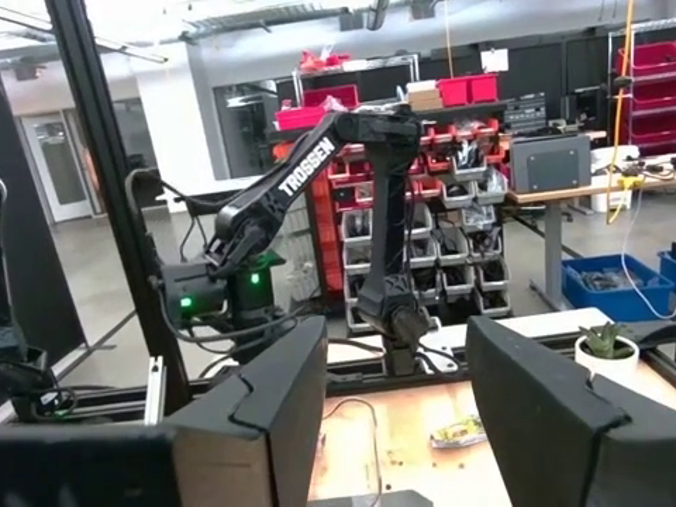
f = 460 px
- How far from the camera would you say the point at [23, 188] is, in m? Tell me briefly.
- Around 2.69 m.
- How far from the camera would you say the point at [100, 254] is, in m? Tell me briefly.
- Around 4.85 m.
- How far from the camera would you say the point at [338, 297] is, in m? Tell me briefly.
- Around 2.76 m.
